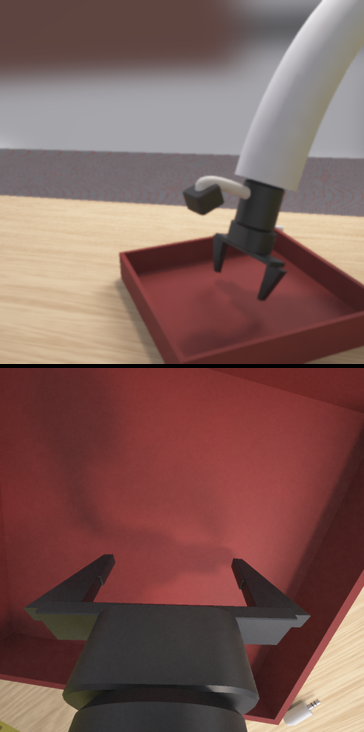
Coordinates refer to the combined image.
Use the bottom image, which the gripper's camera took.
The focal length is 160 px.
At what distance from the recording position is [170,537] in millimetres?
119

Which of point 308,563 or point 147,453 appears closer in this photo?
point 147,453

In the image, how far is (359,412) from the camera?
3.80 inches

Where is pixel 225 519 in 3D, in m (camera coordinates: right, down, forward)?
(0.031, -0.022, 0.115)

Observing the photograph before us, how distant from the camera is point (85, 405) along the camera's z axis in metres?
0.097

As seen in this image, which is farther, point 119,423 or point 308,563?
point 308,563

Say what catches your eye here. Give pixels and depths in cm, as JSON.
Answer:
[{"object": "plug", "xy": [300, 712], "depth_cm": 16.5}, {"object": "tray", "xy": [182, 502], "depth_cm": 11.2}]

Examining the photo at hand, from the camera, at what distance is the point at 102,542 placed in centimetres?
12.1

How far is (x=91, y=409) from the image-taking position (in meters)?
0.097

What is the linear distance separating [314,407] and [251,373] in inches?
1.71

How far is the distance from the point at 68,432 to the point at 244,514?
0.126 m

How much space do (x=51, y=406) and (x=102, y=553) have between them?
0.095 m

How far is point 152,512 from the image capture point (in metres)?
0.114

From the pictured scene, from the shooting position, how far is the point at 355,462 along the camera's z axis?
0.342 ft

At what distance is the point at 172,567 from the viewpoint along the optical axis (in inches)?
4.95

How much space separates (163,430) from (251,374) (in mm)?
55

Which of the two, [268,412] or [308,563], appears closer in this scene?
[268,412]

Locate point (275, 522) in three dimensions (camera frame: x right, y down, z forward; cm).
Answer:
(6.7, -2.0, 11.5)
